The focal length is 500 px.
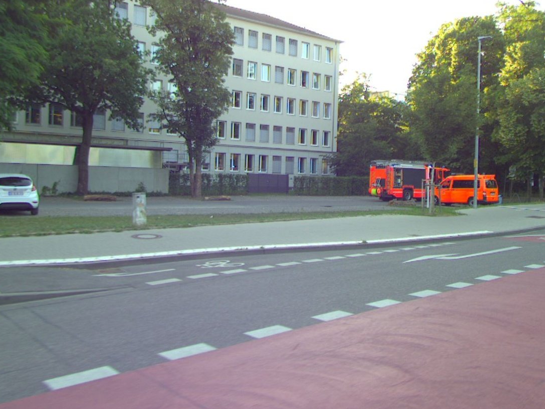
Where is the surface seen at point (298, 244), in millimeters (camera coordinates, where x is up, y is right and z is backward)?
(-921, 613, -11927)

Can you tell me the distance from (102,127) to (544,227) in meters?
36.6

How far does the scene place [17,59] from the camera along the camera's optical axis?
15995 millimetres

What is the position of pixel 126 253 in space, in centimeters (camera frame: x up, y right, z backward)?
(-94, -291, -985)

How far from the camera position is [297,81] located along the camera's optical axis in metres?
56.2

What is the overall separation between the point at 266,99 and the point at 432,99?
34696mm

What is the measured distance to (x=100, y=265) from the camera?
9.16 m

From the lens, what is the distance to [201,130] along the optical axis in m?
34.9

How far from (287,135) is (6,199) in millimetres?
41020

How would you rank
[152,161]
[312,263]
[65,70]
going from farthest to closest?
[152,161]
[65,70]
[312,263]

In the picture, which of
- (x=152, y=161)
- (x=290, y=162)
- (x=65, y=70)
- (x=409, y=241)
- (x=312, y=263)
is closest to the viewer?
(x=312, y=263)

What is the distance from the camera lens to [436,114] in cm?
2136

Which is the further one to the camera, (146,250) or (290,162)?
(290,162)

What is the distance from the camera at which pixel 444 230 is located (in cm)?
1558

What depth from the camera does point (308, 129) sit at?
5747cm

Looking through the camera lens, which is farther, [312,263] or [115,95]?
[115,95]

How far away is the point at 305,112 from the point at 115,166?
2817 centimetres

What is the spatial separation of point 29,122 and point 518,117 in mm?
39050

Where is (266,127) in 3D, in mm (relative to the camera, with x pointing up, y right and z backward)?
(8073, -661, -54186)

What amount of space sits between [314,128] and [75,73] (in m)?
34.2

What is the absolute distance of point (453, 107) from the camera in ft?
68.6

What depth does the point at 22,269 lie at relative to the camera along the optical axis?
7963 mm

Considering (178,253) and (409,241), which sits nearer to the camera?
(178,253)
